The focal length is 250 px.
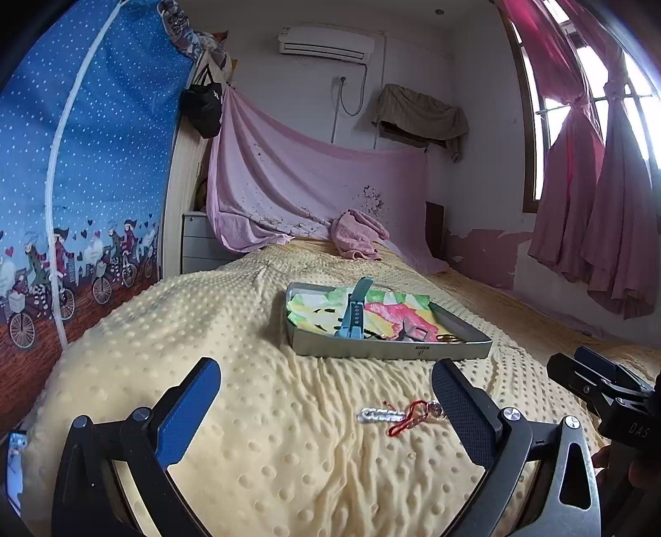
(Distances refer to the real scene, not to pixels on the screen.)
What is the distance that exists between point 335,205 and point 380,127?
0.795 meters

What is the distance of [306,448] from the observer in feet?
0.570

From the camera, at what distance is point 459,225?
5.776 feet

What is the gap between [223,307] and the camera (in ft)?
1.178

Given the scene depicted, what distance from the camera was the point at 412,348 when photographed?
0.333m

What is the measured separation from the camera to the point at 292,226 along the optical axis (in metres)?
1.450

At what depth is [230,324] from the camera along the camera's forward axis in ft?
1.078

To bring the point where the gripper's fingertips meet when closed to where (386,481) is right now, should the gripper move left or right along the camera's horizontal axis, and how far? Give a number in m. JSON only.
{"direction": "right", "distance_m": 0.047}

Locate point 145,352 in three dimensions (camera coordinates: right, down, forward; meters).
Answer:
(-0.136, 0.048, 0.151)

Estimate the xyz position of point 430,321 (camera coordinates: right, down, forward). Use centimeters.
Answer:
(23.0, 7.5, 52.9)

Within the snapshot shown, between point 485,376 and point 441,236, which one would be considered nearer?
point 485,376

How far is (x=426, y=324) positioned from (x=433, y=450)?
0.360 meters

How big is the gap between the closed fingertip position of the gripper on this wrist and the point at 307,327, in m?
0.269

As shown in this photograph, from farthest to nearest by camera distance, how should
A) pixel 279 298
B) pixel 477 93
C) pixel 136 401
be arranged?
pixel 477 93, pixel 279 298, pixel 136 401

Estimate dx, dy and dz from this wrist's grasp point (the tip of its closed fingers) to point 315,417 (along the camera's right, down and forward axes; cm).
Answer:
(-1.0, 8.1, 7.7)

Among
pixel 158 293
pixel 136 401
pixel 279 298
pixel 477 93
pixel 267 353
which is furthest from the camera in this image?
pixel 477 93

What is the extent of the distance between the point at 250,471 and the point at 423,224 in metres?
2.018

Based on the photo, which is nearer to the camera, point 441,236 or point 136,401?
point 136,401

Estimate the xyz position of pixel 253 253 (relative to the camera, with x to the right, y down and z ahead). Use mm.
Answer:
(-328, -158, 1108)

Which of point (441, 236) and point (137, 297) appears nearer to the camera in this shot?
point (137, 297)

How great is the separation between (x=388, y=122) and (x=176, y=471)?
222.3cm

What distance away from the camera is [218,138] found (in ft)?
4.602

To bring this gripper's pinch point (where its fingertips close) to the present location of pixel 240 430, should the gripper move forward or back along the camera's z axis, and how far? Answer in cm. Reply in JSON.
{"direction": "forward", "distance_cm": 3.1}

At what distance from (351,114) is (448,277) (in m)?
1.459

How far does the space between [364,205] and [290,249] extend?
80.6cm

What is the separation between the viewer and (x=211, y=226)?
1.365 m

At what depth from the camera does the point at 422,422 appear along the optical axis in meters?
0.223
